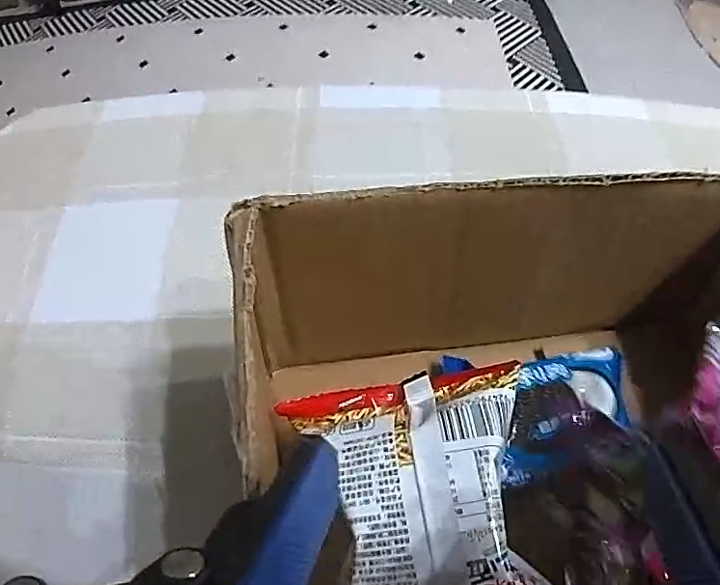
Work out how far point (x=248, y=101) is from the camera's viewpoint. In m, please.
0.391
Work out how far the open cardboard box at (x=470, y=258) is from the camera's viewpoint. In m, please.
0.220
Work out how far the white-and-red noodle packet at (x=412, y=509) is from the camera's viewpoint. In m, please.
0.185
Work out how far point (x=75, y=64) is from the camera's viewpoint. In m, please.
1.360
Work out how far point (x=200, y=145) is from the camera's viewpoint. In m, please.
0.366
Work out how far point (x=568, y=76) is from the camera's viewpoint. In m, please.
1.290
